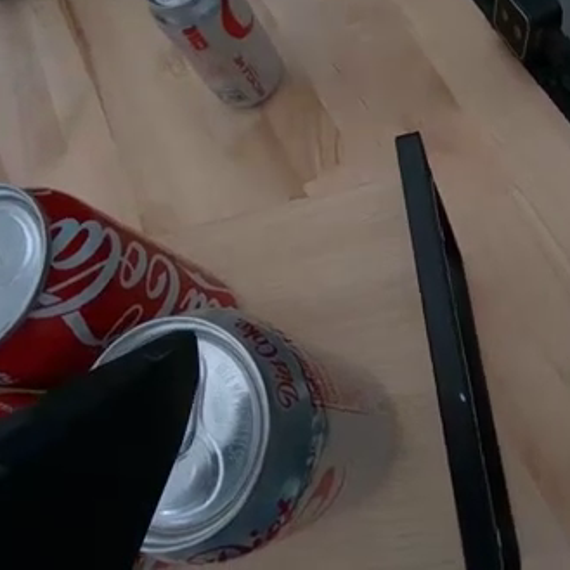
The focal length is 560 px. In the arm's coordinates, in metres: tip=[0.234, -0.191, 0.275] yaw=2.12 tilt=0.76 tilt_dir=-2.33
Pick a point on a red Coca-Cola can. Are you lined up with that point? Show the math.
Red Coca-Cola can: at (30, 278)
Going straight down, the gripper lands at: (446, 417)
Gap right in the picture ≈ -0.104 m
Gap up in the picture ≈ 0.031 m
Picture right, in the arm's axes = (cos(yaw), sin(yaw)) = (cos(2.12), sin(2.12)) = (-0.522, 0.853)
Picture up, in the arm's axes = (-sin(yaw), cos(yaw)) = (-0.853, -0.522)
Move = gap right * picture right + gap up * picture up = -0.104 * (-0.522, 0.853) + 0.031 * (-0.853, -0.522) = (0.028, -0.105) m
Goal = tip + move = (0.234, -0.191) + (0.028, -0.105) = (0.262, -0.296) m
Length of the move = sqrt(0.028^2 + (-0.105)^2) = 0.109 m
Lined up (within 0.02 m)? 0.109 >= 0.02, so no
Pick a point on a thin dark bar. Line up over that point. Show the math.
Thin dark bar: at (489, 541)
Going straight down, the gripper lands at: (446, 417)
Gap right in the picture ≈ 0.011 m
Gap up in the picture ≈ -0.041 m
Picture right, in the arm's axes = (cos(yaw), sin(yaw)) = (cos(2.12), sin(2.12)) = (-0.522, 0.853)
Picture up, in the arm's axes = (-sin(yaw), cos(yaw)) = (-0.853, -0.522)
Move = gap right * picture right + gap up * picture up = 0.011 * (-0.522, 0.853) + (-0.041) * (-0.853, -0.522) = (0.029, 0.031) m
Goal = tip + move = (0.234, -0.191) + (0.029, 0.031) = (0.263, -0.160) m
Length of the move = sqrt(0.029^2 + 0.031^2) = 0.042 m
Already lined up (within 0.02 m)? 0.042 >= 0.02, so no
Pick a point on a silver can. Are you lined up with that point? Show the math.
Silver can: at (203, 14)
Going straight down, the gripper lands at: (446, 417)
Gap right in the picture ≈ -0.153 m
Gap up in the picture ≈ 0.284 m
Picture right, in the arm's axes = (cos(yaw), sin(yaw)) = (cos(2.12), sin(2.12)) = (-0.522, 0.853)
Picture up, in the arm's axes = (-sin(yaw), cos(yaw)) = (-0.853, -0.522)
Move = gap right * picture right + gap up * picture up = -0.153 * (-0.522, 0.853) + 0.284 * (-0.853, -0.522) = (-0.162, -0.279) m
Goal = tip + move = (0.234, -0.191) + (-0.162, -0.279) = (0.072, -0.470) m
Length of the move = sqrt((-0.162)^2 + (-0.279)^2) = 0.323 m
Lined up (within 0.02 m)? 0.323 >= 0.02, so no
